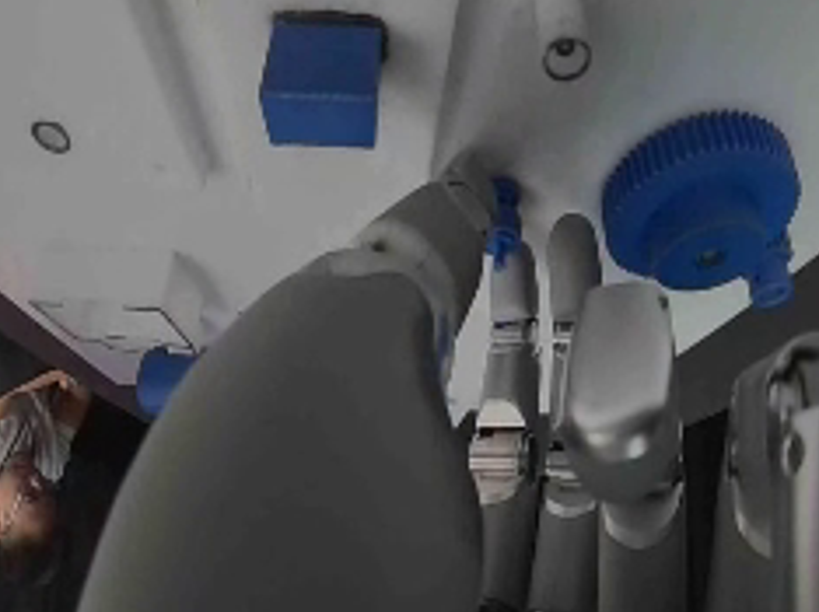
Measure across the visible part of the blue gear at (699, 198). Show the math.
Real span ≈ 4.6 cm
Opposite edges: (693, 287), (706, 112)
Span in pixels = √((706 - 693)² + (287 - 112)²) = 175 px
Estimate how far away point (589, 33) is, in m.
0.092
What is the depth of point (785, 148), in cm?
10.6
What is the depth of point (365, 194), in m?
0.131
